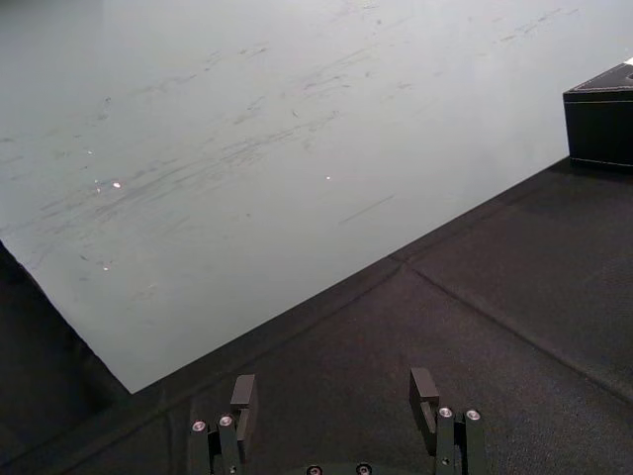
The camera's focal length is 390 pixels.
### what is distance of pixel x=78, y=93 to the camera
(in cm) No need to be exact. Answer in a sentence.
Along the camera's viewing axis, pixel x=78, y=93 is 58 centimetres out.

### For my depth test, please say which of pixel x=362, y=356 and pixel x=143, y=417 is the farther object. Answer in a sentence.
For pixel x=362, y=356 versus pixel x=143, y=417, the deeper object is pixel x=143, y=417.

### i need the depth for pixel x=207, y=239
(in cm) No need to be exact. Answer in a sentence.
Pixel x=207, y=239 has a depth from the camera of 67 centimetres.

